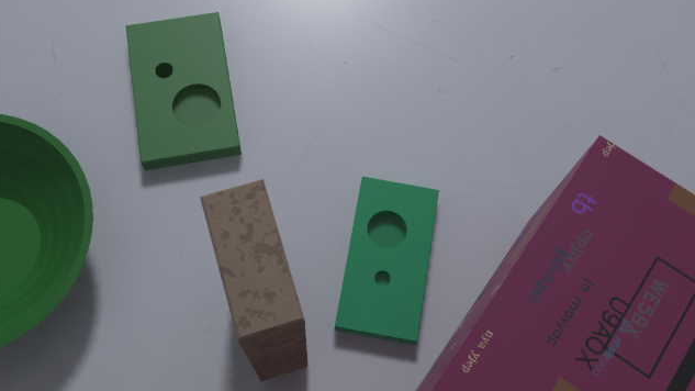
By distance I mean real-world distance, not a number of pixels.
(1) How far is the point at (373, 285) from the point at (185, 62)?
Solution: 14.5 cm
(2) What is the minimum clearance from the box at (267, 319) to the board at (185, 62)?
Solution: 5.8 cm
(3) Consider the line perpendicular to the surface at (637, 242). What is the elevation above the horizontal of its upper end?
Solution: 90°
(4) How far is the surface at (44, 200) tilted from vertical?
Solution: 50°
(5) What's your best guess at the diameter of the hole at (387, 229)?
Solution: 1.9 cm
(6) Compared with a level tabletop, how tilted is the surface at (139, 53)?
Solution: 0°
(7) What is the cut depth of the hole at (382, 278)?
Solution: 0.4 cm
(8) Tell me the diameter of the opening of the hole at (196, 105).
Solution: 2.4 cm
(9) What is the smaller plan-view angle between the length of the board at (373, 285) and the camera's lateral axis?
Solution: 80°
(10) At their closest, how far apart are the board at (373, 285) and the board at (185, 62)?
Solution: 6.0 cm
